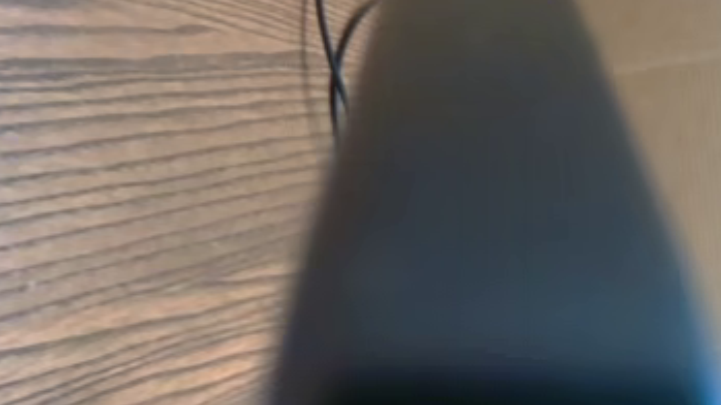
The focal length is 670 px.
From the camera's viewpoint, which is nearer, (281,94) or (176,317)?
(176,317)

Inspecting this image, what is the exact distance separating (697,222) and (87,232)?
2.684 ft

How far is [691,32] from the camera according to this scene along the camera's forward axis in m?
0.85

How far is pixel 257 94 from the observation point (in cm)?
36.3

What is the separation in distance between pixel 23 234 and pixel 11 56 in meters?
0.06

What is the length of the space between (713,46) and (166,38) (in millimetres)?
762

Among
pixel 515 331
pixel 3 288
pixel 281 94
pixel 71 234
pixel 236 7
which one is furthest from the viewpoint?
pixel 281 94

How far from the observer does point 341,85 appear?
440 mm

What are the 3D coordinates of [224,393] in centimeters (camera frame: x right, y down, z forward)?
(-6.2, 8.8, 31.0)

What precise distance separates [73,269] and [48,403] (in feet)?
0.16

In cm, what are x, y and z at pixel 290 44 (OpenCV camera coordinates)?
(-3.9, -9.0, 39.4)

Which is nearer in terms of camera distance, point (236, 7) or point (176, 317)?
point (176, 317)

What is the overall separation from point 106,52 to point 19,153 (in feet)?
0.20

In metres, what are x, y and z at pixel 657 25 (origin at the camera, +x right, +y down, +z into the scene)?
(0.393, -0.233, 0.869)

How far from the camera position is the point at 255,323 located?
0.34m

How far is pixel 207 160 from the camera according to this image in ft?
1.06

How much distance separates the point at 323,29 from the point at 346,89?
41 mm

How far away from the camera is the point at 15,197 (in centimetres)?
23.8

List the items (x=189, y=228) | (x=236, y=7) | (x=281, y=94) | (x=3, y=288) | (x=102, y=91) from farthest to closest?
1. (x=281, y=94)
2. (x=236, y=7)
3. (x=189, y=228)
4. (x=102, y=91)
5. (x=3, y=288)

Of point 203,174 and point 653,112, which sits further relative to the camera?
point 653,112

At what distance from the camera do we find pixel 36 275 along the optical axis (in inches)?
9.42

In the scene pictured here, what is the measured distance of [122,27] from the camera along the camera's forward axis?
0.29 metres

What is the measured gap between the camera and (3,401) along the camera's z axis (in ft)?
0.73
